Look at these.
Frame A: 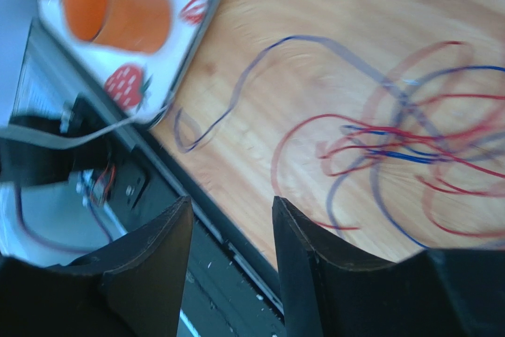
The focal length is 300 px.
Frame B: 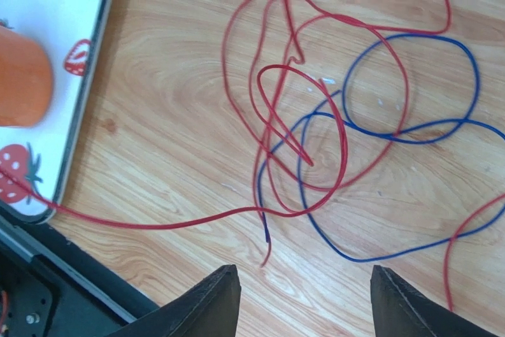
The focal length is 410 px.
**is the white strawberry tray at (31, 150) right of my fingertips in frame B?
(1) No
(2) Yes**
1

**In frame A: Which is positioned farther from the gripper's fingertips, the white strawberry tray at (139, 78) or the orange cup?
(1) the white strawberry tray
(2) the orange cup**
1

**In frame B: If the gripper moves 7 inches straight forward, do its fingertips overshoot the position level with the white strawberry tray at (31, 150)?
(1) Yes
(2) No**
2

